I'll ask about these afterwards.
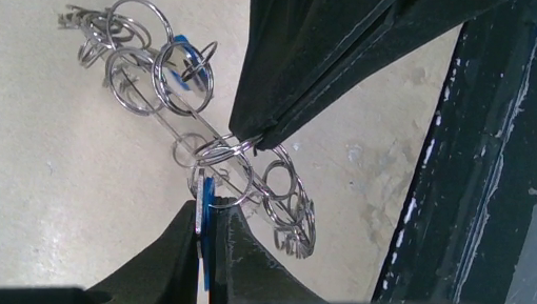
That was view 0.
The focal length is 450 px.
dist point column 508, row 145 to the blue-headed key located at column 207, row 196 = 31.2cm
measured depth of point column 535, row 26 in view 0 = 36.2cm
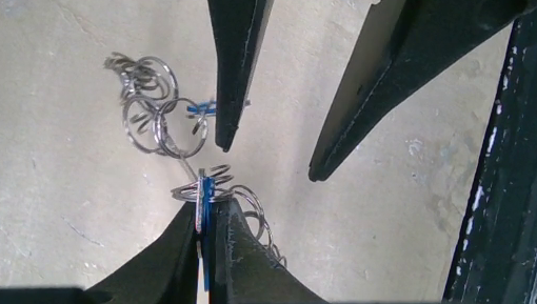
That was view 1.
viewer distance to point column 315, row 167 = 14.1cm
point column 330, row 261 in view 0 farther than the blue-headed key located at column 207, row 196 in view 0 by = 19.6cm
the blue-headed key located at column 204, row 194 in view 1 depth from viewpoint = 13.1cm
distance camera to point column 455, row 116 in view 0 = 34.7cm
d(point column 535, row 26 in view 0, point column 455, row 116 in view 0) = 10.1cm
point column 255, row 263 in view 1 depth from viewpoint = 9.4cm
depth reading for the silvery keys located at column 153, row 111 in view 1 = 31.1cm
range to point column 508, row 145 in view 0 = 36.4cm
